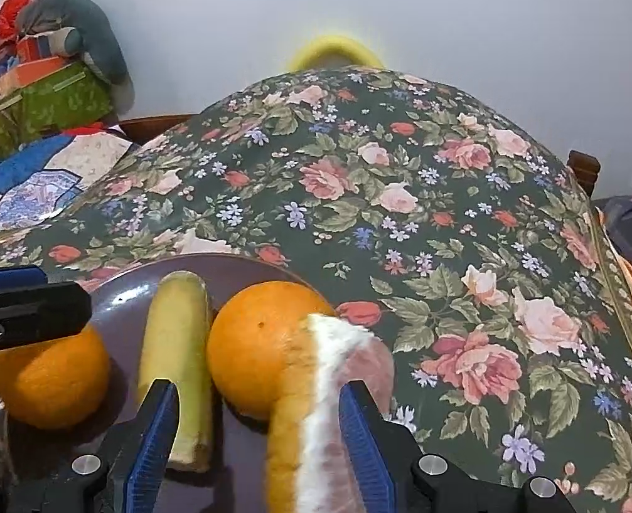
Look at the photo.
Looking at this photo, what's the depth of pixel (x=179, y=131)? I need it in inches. about 22 in
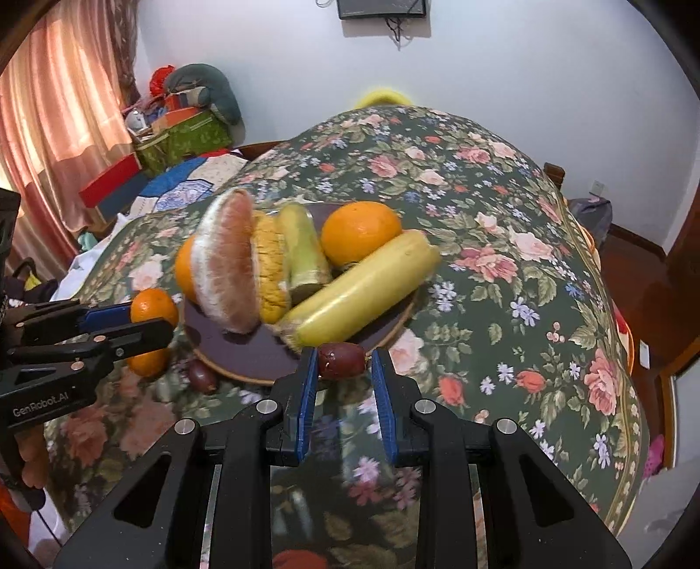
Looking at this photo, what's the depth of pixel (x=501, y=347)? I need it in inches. about 6 in
